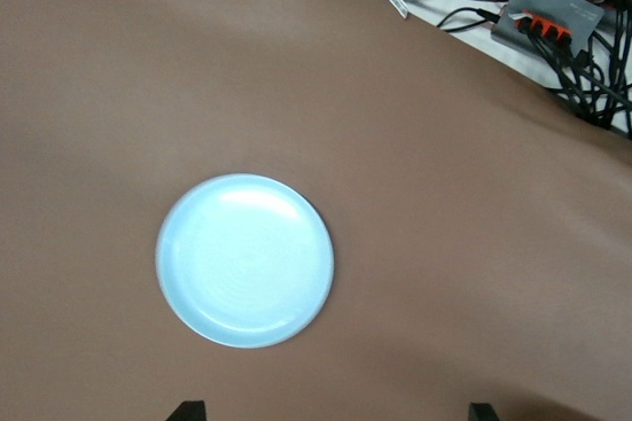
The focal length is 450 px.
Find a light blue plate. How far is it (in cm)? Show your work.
Position in the image: (244, 254)
Opposite edges: (156, 260), (333, 260)
Apparent size = 333 - 156 = 177 px
Real size ≈ 18.9 cm
Distance = focal length * real size / apparent size = 450 * 18.9 / 177 = 48.1 cm
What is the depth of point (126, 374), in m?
0.498
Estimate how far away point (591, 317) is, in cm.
51.2
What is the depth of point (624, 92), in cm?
48.3
